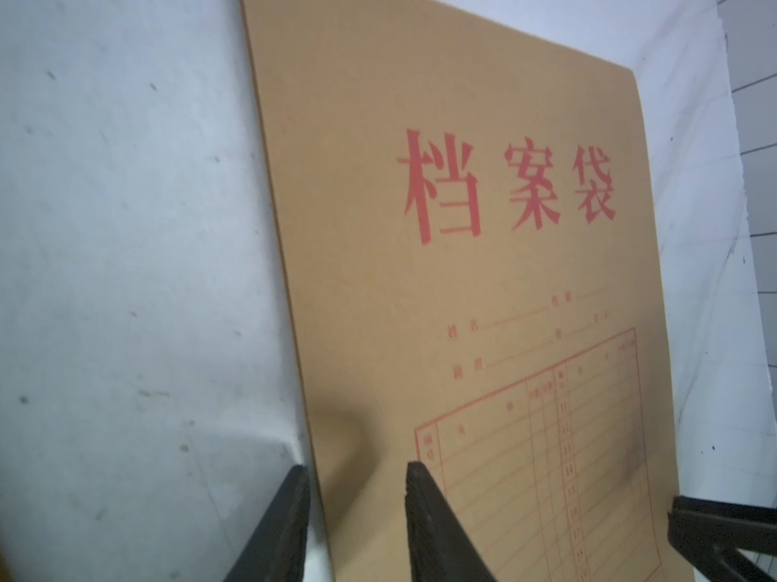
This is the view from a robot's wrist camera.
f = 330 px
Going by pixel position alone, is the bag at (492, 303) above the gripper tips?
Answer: Yes
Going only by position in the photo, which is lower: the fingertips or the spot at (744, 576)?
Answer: The spot at (744, 576)
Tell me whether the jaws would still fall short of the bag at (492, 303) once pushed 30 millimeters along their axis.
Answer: Yes
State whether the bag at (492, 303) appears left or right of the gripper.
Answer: right
